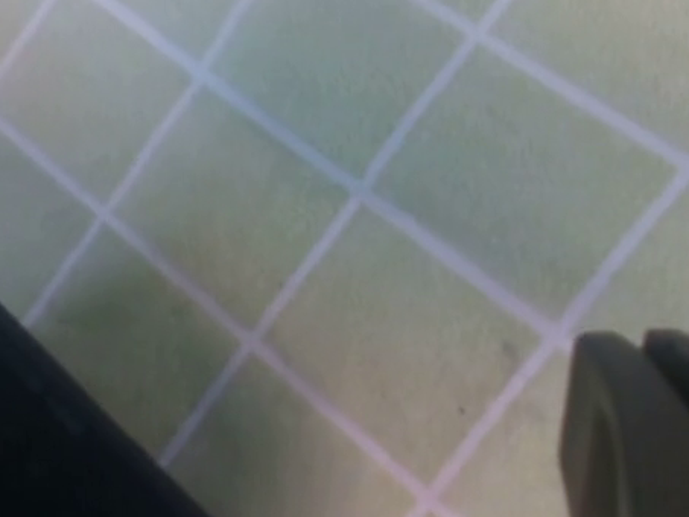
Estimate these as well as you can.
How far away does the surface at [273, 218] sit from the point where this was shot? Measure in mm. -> approx. 226 mm
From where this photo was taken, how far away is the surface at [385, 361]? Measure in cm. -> approx. 21.3 cm
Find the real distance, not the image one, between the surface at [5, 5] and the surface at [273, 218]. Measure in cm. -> approx. 10.8 cm
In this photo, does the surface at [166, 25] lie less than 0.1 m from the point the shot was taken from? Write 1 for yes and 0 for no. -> 0
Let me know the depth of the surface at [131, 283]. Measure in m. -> approx. 0.237 m
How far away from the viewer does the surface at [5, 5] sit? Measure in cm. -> approx. 26.1 cm
